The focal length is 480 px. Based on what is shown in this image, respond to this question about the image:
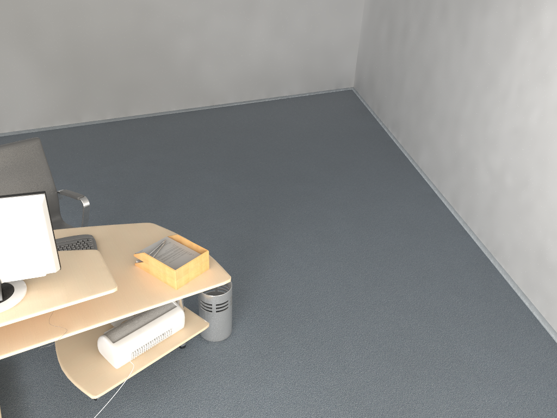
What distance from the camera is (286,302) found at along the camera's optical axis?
3.39m

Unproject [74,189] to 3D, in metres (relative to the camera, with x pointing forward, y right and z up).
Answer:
(4.67, -1.97, 0.19)

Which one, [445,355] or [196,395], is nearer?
[196,395]

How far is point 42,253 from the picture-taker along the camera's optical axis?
6.50 feet

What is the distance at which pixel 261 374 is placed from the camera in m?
2.83

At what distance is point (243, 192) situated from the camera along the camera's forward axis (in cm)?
481

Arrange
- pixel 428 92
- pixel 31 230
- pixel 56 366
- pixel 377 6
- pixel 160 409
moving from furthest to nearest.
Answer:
pixel 377 6
pixel 428 92
pixel 56 366
pixel 160 409
pixel 31 230

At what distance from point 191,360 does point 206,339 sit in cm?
18

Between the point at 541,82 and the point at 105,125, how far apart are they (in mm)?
4956

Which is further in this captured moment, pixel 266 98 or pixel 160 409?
pixel 266 98

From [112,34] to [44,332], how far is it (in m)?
4.81

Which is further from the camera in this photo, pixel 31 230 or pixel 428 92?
pixel 428 92

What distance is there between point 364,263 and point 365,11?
5.27 metres

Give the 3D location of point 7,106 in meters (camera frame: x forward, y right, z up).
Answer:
(5.65, -3.17, 1.19)

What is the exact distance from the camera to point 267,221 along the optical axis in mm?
4350

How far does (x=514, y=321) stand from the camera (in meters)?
3.35

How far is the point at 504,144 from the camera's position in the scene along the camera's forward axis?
3.84 meters

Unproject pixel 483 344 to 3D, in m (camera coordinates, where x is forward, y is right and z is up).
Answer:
(3.14, 1.33, -0.88)

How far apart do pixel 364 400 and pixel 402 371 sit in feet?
1.14

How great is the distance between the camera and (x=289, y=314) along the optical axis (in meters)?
3.29

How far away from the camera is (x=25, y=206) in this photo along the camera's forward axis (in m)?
1.87

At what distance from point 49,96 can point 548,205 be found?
5433 millimetres

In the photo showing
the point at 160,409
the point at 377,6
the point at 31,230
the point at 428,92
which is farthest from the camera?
the point at 377,6
